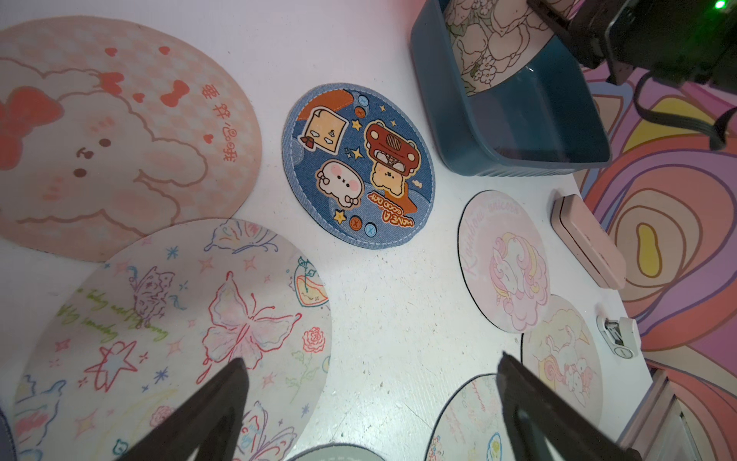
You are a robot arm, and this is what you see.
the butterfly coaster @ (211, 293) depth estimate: 19cm
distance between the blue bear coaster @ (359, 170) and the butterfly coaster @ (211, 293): 17cm
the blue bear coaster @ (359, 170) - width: 18cm
